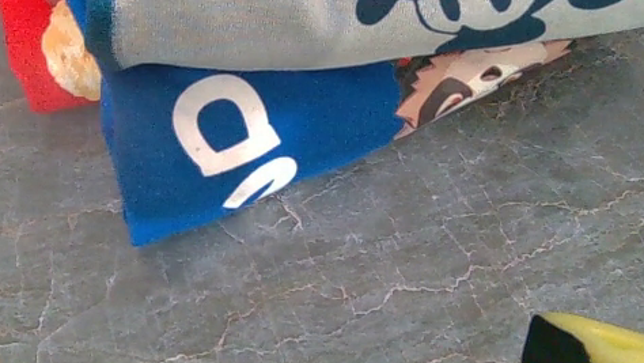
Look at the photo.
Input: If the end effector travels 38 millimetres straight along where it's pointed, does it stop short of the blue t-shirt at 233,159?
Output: Yes
